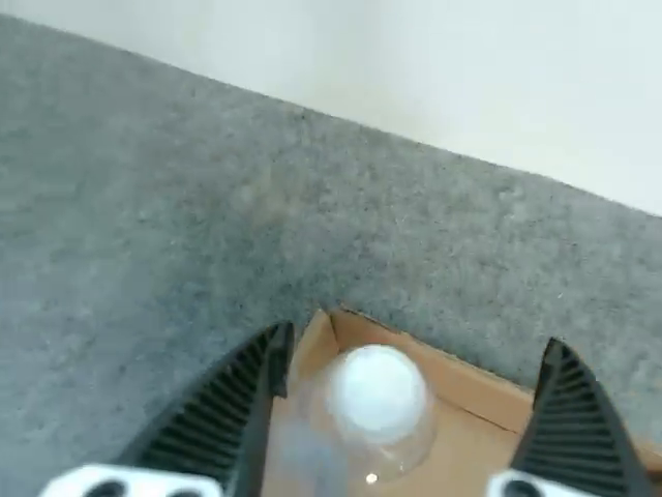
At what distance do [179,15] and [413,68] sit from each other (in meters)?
0.15

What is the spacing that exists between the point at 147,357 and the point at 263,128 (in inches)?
6.11

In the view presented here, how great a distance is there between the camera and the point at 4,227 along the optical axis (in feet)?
0.88

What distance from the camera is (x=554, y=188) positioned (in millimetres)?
272

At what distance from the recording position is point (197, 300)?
0.801 ft

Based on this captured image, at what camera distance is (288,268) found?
252 mm

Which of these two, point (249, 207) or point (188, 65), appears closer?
point (249, 207)

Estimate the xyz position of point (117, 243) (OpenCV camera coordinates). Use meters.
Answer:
(-0.126, -0.003, 0.262)

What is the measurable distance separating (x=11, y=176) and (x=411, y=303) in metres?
0.25

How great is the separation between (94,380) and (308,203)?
0.14 metres

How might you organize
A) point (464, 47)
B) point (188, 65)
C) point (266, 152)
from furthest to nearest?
point (188, 65) > point (266, 152) > point (464, 47)

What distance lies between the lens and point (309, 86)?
292 mm

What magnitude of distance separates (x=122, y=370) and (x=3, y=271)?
95 millimetres

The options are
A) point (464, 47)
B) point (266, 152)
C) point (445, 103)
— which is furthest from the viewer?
point (266, 152)

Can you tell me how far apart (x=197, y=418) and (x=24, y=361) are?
19.8 cm

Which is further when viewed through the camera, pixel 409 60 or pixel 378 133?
pixel 378 133

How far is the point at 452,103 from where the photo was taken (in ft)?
0.85

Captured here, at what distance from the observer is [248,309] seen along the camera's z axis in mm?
241

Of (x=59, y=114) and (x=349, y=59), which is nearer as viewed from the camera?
(x=349, y=59)

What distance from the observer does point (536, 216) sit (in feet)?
0.87

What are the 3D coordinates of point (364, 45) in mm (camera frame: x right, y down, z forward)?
(12, -110, 252)

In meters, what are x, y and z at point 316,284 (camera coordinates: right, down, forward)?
(-0.014, 0.019, 0.247)

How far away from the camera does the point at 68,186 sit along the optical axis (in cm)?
28.1
